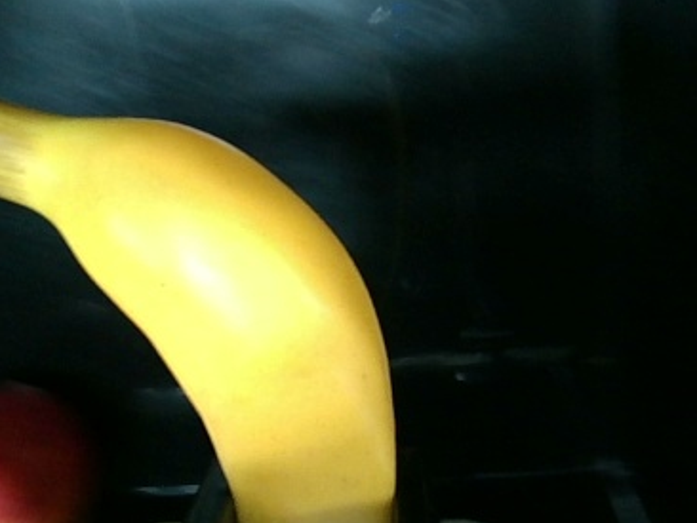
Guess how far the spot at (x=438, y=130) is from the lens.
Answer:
0.256 meters
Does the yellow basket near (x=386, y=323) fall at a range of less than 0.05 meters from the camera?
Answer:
I can't answer that: there isn't a yellow basket in the photo.
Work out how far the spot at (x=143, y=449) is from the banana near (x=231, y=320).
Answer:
0.215 meters
